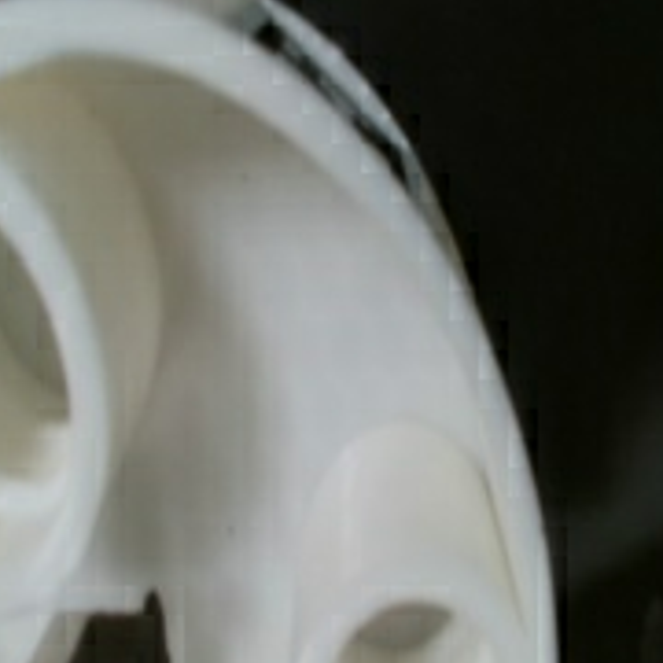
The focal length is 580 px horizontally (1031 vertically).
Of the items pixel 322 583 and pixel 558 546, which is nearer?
pixel 322 583

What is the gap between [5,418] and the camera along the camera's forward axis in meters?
0.085

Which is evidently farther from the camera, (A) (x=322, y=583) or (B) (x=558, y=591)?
(B) (x=558, y=591)

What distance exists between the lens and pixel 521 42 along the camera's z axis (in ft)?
0.273

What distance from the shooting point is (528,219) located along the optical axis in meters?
0.088

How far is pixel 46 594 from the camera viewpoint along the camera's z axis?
7.1 cm

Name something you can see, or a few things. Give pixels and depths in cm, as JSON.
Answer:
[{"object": "seat", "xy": [244, 381], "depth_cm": 8.7}]

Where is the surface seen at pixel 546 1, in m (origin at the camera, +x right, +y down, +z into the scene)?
(0.031, -0.026, 0.082)

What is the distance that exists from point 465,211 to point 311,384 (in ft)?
0.092

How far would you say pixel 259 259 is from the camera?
8.2 cm

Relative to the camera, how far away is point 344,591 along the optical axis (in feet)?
0.234

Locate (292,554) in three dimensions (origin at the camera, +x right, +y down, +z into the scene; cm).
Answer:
(-0.6, 2.0, 9.3)

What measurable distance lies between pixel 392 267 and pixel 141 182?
3.4 cm

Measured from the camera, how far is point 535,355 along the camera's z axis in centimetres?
9.3

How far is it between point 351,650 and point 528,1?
0.061 m

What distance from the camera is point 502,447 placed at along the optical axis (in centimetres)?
6.5

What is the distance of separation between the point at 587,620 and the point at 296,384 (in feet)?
0.194

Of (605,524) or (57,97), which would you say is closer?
(57,97)
